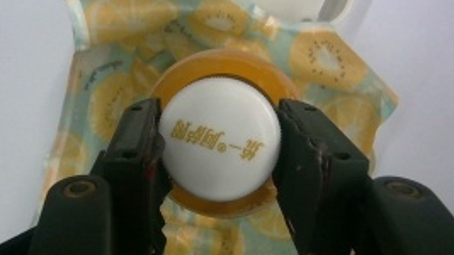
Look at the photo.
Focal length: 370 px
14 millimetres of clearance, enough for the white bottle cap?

No.

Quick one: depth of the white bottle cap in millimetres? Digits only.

93

